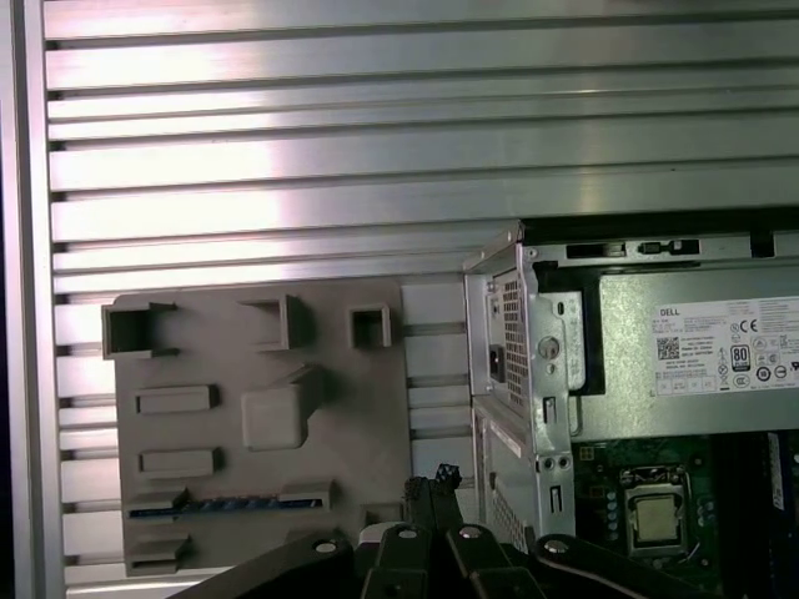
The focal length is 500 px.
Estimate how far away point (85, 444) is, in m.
0.374
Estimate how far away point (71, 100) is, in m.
0.383
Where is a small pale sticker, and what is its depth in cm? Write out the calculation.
Position in the image: (733, 346)
Edge pixels: (724, 301), (729, 390)
Span in pixels = sqrt((729 - 724)^2 + (390 - 301)^2) = 89 px
Real span: about 4.2 cm
Distance = focal length * real span / span in pixels = 500 * 4.2 / 89 = 23.6 cm
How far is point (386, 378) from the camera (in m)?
0.376
